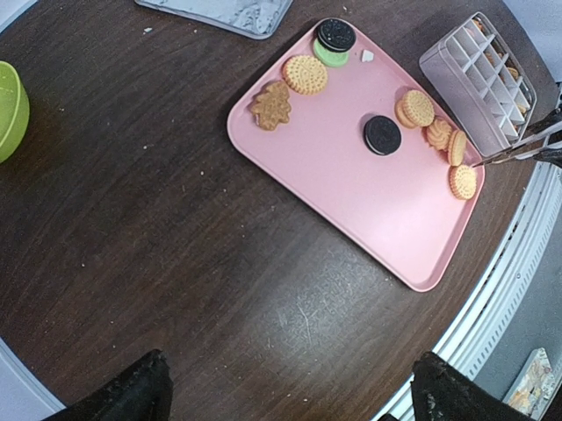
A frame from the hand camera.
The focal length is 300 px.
Which side of the image centre has room free of the black cookie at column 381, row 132, right or left? Format: JSON
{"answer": "left"}
If the image were cropped to keep only x < width / 2, would the black cookie be cut out? Format: JSON
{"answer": "yes"}
A crop window starts centred on the image; to bring it closer to the tray at column 392, row 202, should it slide left or right? Format: JSON
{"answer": "right"}
